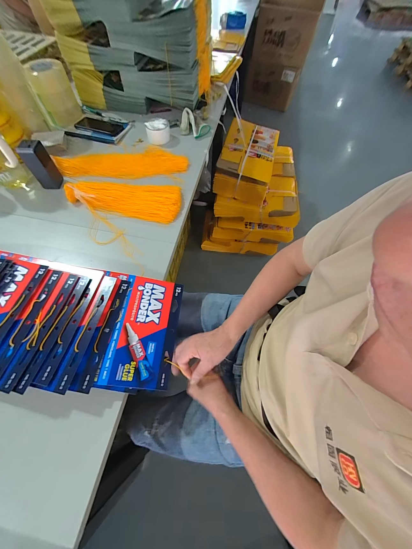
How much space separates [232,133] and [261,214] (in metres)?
0.46

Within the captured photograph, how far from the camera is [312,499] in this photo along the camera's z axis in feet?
1.02

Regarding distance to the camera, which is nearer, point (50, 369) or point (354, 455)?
point (354, 455)

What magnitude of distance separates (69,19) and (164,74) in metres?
0.30

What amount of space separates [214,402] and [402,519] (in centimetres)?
30.6

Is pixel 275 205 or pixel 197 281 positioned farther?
pixel 197 281

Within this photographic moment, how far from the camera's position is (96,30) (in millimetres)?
741

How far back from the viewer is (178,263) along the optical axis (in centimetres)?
137.2

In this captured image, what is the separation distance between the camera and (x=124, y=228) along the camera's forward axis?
0.61 meters

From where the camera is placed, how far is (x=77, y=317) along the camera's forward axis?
432 millimetres

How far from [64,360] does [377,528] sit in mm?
450

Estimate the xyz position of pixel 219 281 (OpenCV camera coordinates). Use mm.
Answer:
(88, 41, 1396)

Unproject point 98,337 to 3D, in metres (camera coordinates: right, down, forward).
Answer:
(-0.208, 0.122, 0.427)

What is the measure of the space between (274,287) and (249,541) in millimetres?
1173

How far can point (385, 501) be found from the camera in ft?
0.56

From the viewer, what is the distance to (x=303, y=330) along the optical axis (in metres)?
0.29

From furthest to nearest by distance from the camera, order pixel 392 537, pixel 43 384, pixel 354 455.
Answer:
1. pixel 43 384
2. pixel 354 455
3. pixel 392 537

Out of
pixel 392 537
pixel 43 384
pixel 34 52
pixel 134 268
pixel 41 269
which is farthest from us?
pixel 34 52

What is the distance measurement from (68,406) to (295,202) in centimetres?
124.8

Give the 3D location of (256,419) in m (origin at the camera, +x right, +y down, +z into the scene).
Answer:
(0.095, 0.273, 0.416)

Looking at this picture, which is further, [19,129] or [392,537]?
[19,129]

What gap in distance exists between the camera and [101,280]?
18.55 inches

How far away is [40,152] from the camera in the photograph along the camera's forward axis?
23.67 inches
